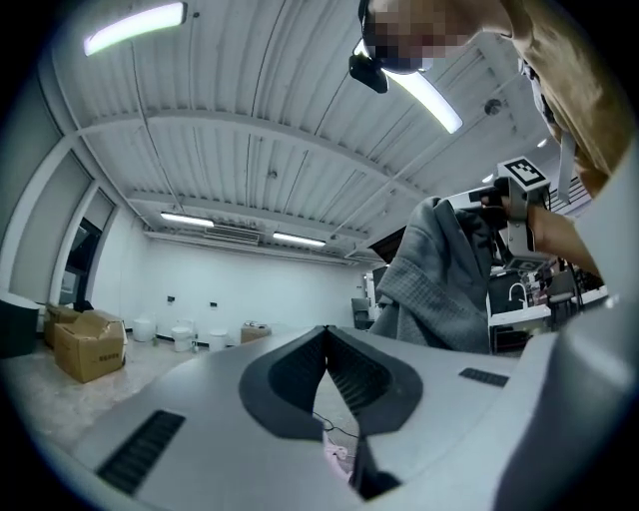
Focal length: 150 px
Query: How far back from the lens is pixel (x=217, y=290) in feet? Number only.
Result: 10.5
Query: Looking from the camera, how much further away is pixel (x=199, y=327) than pixel (x=272, y=144) in feet? Number only.
Result: 4.0
Query: Distance from camera to pixel (x=278, y=124): does it exceed 3ft?
Result: Yes
Query: the camera and pixel (x=183, y=256) more than 6ft apart?
Result: Yes
